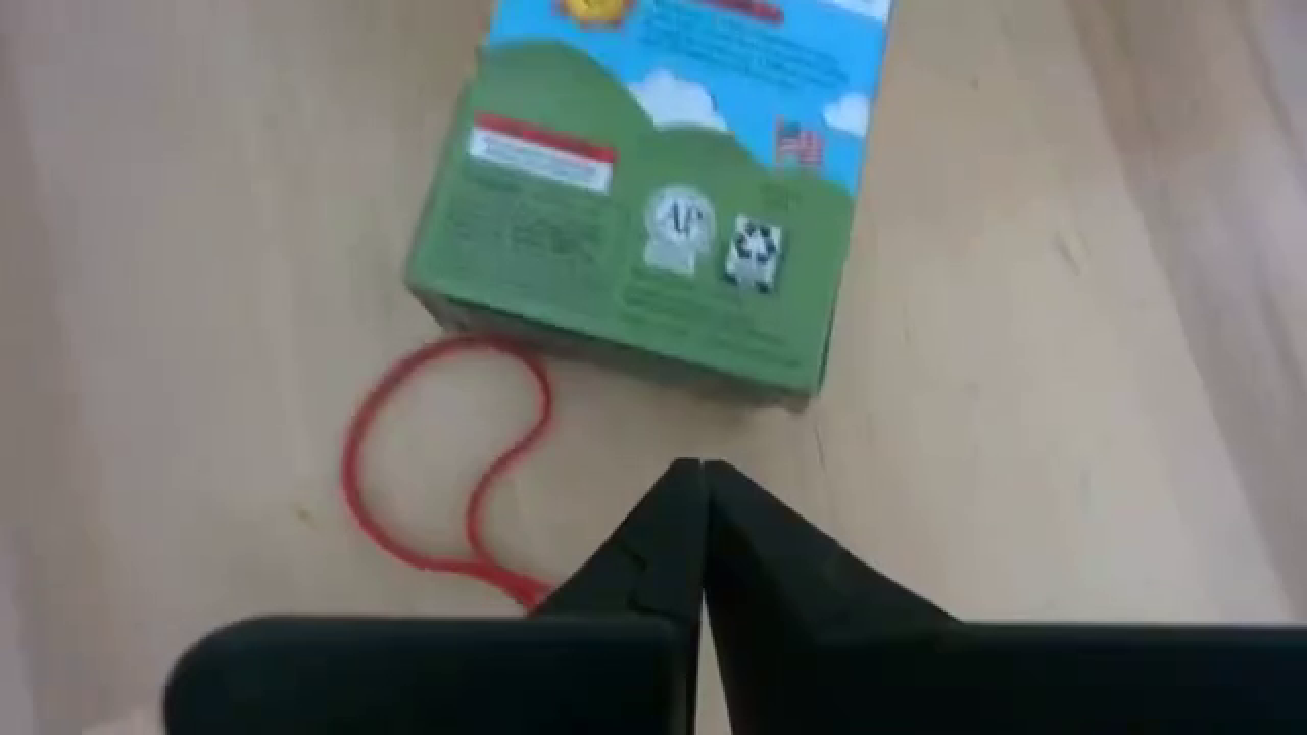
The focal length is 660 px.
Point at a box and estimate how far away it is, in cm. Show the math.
Location: (638, 221)
Edge pixels: (451, 126), (852, 203)
Span in pixels = sqrt((852 - 451)^2 + (203 - 126)^2) = 408 px
Physical span: about 7.2 cm
Distance from the camera = focal length * physical span / span in pixels = 660 * 7.2 / 408 = 11.6 cm
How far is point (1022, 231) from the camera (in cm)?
15.5
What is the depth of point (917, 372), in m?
0.15
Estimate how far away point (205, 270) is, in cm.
13.1
